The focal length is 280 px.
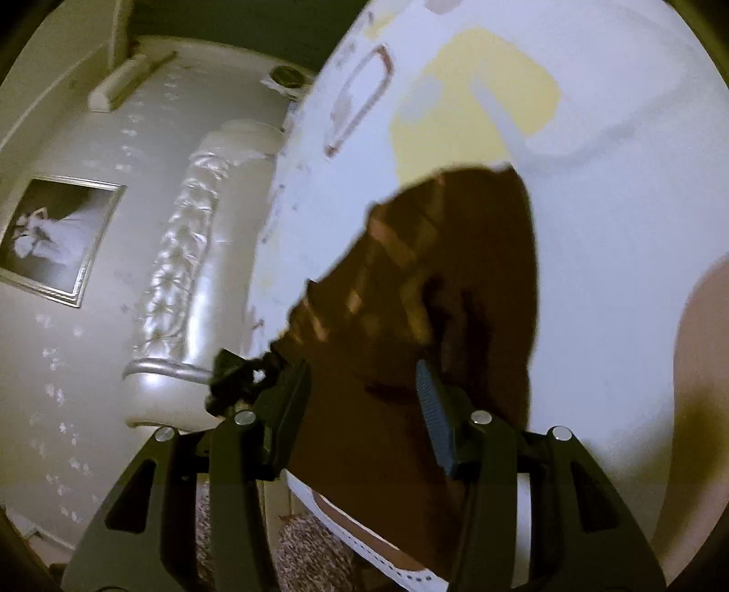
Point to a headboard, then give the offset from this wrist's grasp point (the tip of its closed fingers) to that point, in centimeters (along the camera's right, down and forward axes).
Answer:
[182,282], offset (-81.8, -9.4, 94.0)

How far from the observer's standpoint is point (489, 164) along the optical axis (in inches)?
6.14

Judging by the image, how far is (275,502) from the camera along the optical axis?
35.48 inches

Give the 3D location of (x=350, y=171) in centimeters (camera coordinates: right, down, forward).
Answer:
(-2.0, -17.6, 37.3)

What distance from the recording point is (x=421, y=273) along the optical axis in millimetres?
184

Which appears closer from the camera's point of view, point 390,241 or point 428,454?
point 428,454

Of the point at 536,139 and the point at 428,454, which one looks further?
the point at 428,454

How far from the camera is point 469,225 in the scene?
6.13 inches

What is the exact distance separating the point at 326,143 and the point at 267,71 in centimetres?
231.9

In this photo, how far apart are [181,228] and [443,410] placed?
148.3cm

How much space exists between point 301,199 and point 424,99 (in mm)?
437

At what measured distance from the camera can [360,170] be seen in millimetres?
342

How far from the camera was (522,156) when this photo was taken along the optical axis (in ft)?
0.435

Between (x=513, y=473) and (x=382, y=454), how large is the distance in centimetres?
16.1

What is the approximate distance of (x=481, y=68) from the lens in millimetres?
163

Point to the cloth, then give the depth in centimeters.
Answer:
[433, 296], 17.0 centimeters

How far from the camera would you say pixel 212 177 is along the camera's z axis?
1.282m

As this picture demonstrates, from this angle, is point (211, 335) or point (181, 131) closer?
point (211, 335)

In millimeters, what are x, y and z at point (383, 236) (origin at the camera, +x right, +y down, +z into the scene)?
(16, -49, 234)
